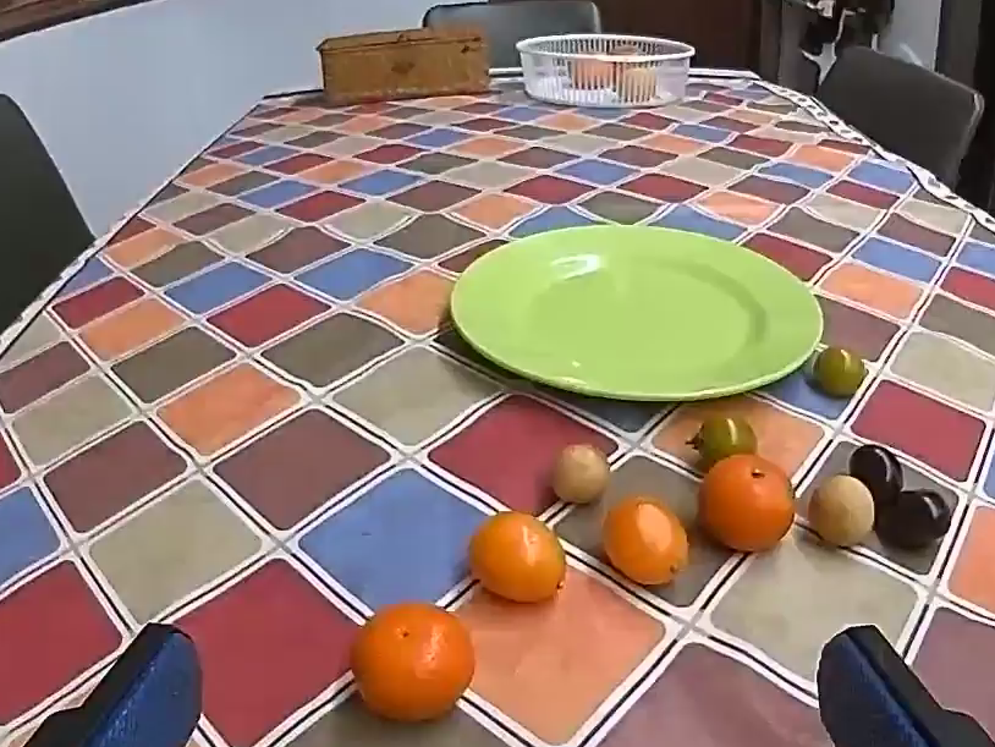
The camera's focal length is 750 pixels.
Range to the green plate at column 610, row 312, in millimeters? 452 millimeters, roughly.
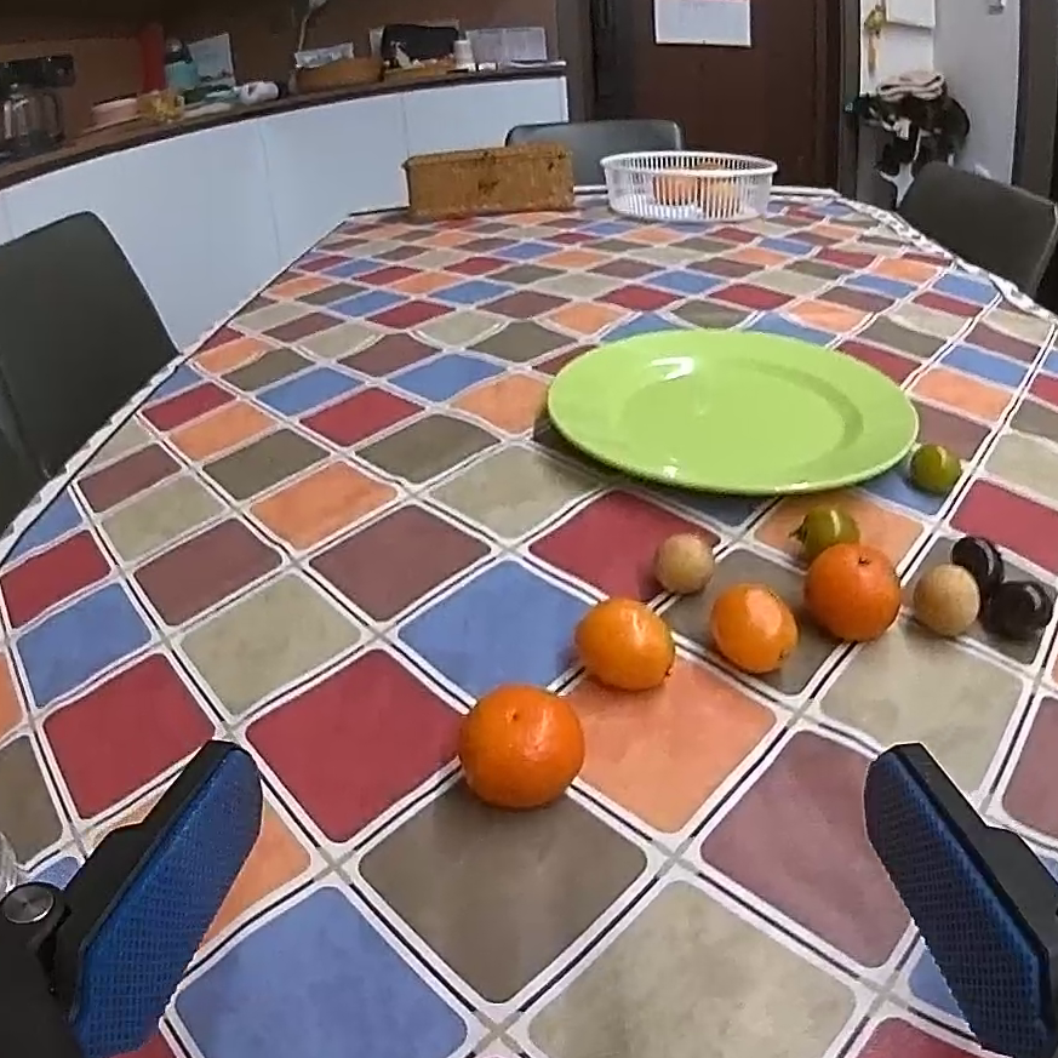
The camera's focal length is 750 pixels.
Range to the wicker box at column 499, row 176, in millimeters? 1021 millimeters, roughly.
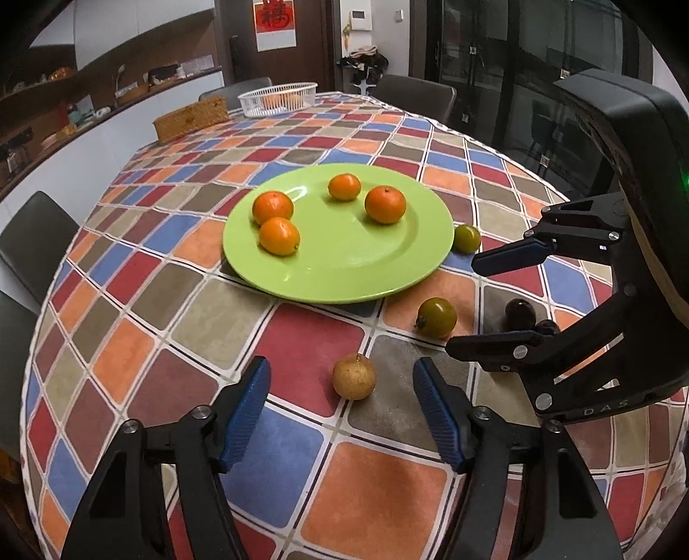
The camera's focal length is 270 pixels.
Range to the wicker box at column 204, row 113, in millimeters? 627 millimeters, roughly.
